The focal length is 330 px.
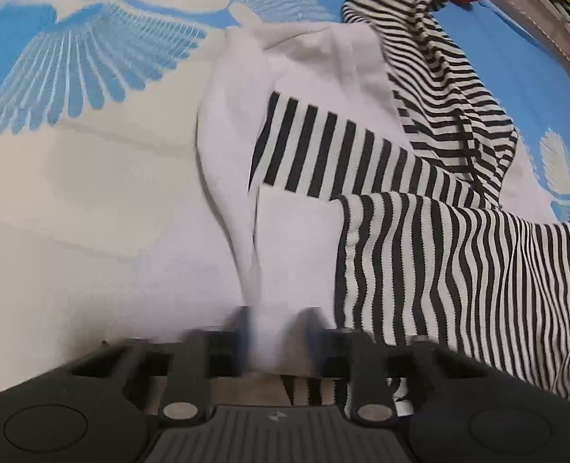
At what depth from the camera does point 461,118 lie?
287 mm

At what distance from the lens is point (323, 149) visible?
0.24 m

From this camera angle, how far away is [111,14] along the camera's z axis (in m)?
0.22

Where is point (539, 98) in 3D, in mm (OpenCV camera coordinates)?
(530, -278, 495)

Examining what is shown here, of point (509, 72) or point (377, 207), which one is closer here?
point (377, 207)

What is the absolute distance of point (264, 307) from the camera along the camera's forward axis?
177mm

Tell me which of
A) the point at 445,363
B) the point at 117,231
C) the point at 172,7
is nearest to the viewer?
the point at 445,363

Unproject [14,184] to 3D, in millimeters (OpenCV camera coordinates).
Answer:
(-173, -31, 158)

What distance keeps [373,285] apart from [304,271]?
0.155 feet

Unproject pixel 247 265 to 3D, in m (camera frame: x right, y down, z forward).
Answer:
(-0.022, 0.019, 0.189)

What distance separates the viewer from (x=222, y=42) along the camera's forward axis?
251 mm

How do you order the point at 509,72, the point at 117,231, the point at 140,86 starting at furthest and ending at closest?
1. the point at 509,72
2. the point at 140,86
3. the point at 117,231

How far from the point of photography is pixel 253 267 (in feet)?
0.62

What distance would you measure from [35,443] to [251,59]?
0.27 m

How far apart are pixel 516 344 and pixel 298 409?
0.951 feet

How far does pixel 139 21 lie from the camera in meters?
0.23

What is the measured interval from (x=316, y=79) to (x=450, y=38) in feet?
1.15

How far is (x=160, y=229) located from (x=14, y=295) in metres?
0.10

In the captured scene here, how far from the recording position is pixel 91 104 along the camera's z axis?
19.4cm

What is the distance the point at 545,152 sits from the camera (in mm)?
412

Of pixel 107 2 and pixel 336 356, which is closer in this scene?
pixel 336 356

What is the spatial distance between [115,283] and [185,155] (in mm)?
93
